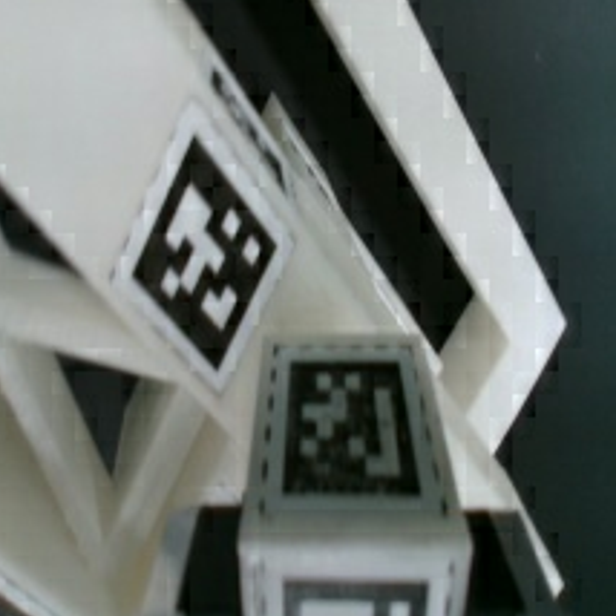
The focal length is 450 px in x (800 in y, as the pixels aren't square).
Prompt: How far does the camera sit from point (571, 24)?
[A] 0.110 m
[B] 0.196 m
Response: [B] 0.196 m

Prompt: Where along the depth axis is point (318, 148), counting from the camera?
[A] 0.189 m
[B] 0.113 m
Response: [A] 0.189 m

Prompt: Distance, point (10, 378) to point (318, 148)?
[A] 0.121 m
[B] 0.217 m
Response: [A] 0.121 m

Prompt: Quick one: depth of point (188, 335)?
[A] 0.099 m
[B] 0.053 m
Response: [A] 0.099 m

Prompt: What is the depth value of point (151, 128)?
[A] 0.088 m
[B] 0.183 m
Response: [A] 0.088 m

Prompt: Would point (38, 151) be farther from the viewpoint than point (554, 453)?
[A] Yes
[B] No
Response: [B] No

